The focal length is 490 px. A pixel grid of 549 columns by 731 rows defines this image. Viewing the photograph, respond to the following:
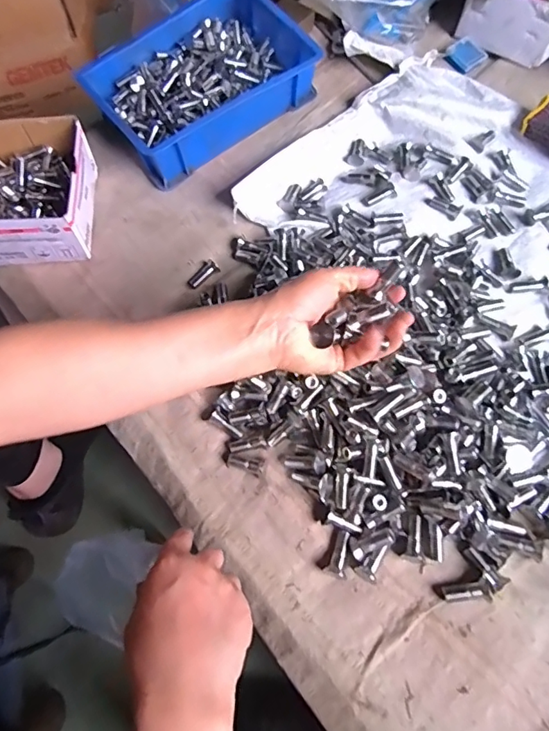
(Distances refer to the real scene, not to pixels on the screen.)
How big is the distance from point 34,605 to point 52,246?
0.482m

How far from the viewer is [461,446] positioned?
45.1 centimetres

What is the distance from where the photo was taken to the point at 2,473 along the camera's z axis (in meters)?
0.598

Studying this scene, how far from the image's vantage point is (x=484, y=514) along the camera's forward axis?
1.435ft

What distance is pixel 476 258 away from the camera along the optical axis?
0.524 m

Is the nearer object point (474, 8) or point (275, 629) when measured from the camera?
point (275, 629)

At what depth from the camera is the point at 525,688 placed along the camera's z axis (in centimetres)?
41.5

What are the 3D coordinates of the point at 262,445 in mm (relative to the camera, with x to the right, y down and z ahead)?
(-12, 69, 462)

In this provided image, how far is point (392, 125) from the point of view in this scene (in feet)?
1.977

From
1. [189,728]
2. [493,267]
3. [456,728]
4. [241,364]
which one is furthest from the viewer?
[493,267]

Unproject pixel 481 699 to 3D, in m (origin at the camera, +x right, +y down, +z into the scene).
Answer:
(0.152, 0.241, 0.411)

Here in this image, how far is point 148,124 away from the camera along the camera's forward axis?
56.2 cm

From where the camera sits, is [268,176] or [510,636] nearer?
[510,636]

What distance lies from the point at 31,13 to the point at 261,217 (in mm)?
718

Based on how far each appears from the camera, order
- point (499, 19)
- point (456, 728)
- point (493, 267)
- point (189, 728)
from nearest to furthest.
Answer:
point (189, 728), point (456, 728), point (493, 267), point (499, 19)

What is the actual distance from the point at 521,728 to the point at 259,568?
0.214 m

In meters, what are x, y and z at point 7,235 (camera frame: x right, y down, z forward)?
(-0.275, -0.135, 0.476)

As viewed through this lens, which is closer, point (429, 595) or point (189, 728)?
point (189, 728)

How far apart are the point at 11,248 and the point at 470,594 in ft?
1.755

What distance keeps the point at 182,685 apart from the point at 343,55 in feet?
2.401

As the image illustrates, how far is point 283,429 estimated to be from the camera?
46.1cm

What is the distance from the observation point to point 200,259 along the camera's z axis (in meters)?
0.540

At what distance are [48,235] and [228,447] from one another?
0.283 m
